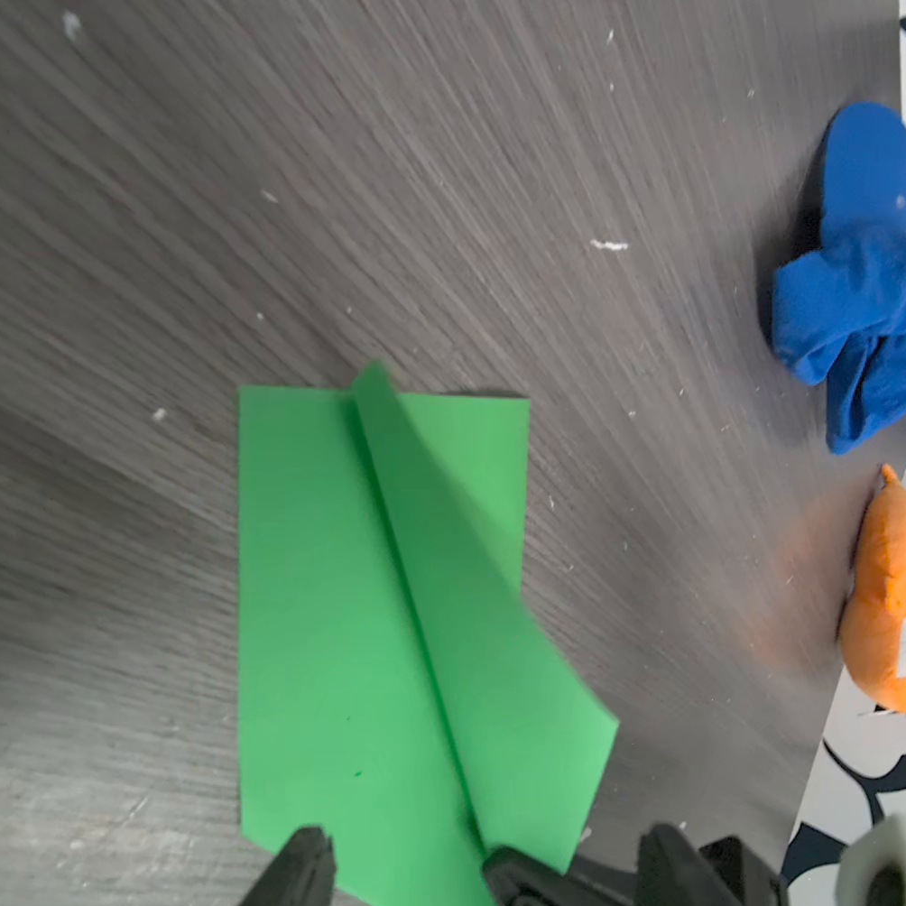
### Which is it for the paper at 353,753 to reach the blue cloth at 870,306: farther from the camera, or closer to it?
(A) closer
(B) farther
B

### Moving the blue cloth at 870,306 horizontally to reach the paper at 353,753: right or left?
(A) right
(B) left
B

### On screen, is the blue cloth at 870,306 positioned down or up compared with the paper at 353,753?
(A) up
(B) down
A

